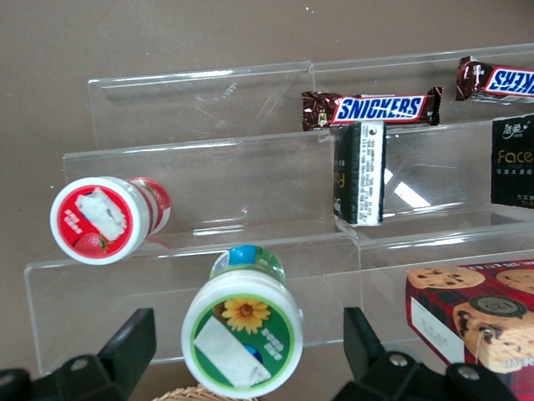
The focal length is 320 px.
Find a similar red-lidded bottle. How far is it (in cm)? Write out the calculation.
Location: (103, 216)
Endpoints: (110, 177), (110, 262)
Size in the image = 262 - 177 = 85 px
Actual size ≈ 5.2 cm
Distance from the camera = focal length * actual size / size in the image = 320 * 5.2 / 85 = 19.6 cm
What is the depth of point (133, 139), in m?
0.357
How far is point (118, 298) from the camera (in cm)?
23.1
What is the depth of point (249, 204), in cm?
36.6
